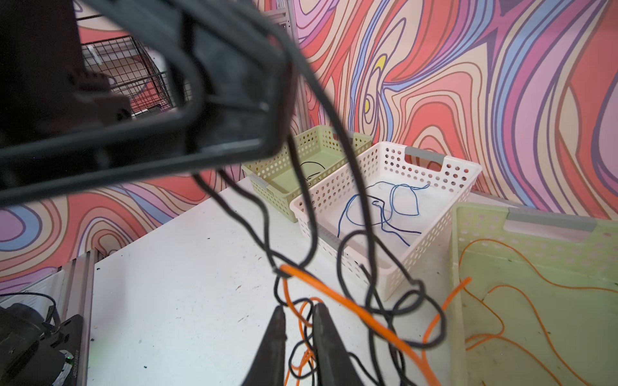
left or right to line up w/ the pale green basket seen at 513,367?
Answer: Right.
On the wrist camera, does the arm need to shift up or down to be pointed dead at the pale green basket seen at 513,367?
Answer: Down.
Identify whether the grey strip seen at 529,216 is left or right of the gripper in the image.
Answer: Right.
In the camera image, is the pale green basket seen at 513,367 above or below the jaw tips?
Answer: Below.
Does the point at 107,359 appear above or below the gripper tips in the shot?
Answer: Below.
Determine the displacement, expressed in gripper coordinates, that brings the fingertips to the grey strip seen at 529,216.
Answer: Right: 313 mm; down: 69 mm; forward: 179 mm.
